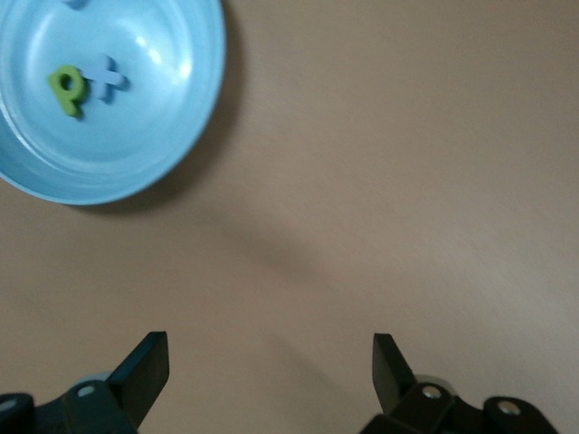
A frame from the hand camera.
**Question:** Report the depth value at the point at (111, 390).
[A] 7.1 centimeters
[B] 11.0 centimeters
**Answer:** [B]

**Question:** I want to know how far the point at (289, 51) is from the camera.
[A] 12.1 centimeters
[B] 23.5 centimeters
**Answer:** [B]

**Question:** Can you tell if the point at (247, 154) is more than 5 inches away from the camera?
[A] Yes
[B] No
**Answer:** [A]

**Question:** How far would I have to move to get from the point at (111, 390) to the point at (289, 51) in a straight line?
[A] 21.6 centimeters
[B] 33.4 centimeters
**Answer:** [A]

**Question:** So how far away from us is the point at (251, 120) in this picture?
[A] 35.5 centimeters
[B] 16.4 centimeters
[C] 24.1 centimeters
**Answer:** [C]

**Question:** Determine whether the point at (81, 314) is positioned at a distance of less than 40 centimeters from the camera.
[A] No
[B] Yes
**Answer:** [B]

